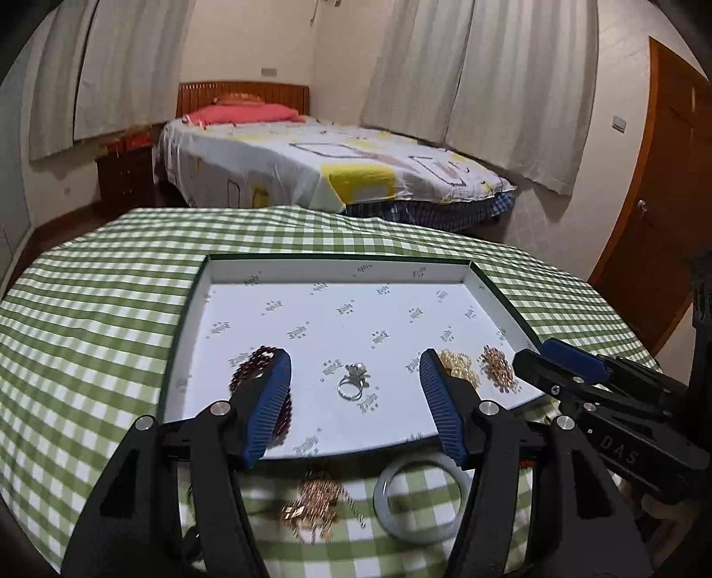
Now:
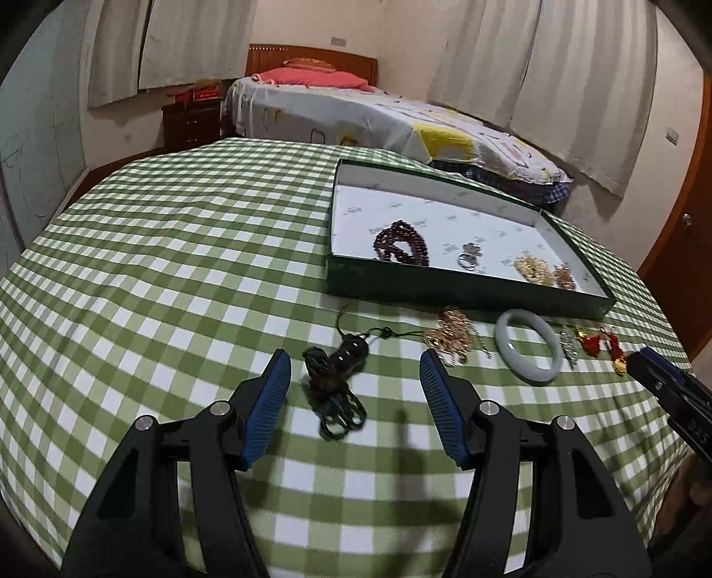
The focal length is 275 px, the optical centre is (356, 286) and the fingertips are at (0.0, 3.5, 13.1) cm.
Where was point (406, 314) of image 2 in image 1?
[260, 484]
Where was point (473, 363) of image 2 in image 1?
[340, 537]
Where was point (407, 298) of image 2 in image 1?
[257, 469]
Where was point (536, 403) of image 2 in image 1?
[426, 566]
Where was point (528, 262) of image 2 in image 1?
[442, 361]
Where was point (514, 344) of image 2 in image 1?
[403, 500]
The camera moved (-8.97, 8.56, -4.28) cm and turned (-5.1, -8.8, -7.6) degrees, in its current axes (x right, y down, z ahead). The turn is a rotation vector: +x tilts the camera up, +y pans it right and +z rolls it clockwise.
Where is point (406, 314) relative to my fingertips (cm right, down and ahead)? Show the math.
Match in image 1: (260, 484)
Lens distortion: too large to triangulate
Depth by eye ≈ 19.3 cm
Right of the camera = (x - centre x) × depth / focal length = (406 - 356) × 19.3 / 275 = 3.5 cm
Down from the camera = (y - centre y) × depth / focal length = (314 - 286) × 19.3 / 275 = 2.0 cm
From the fingertips = (right, down, depth) - fingertips = (3.5, 2.0, 19.3) - (0.0, 3.5, 13.1) = (3.5, -1.5, 6.2) cm
Between the fingers? no
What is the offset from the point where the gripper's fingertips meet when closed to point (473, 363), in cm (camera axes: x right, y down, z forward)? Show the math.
Match in image 1: (340, 537)
Lens distortion: too large to triangulate
Depth by eye ≈ 16.8 cm
Right of the camera ≈ 7.9 cm
Down from the camera ≈ 5.2 cm
From the fingertips = (right, down, depth) - fingertips = (7.9, 5.2, 16.8) - (0.0, 3.5, 13.1) = (7.9, 1.7, 3.7) cm
Between the fingers? no
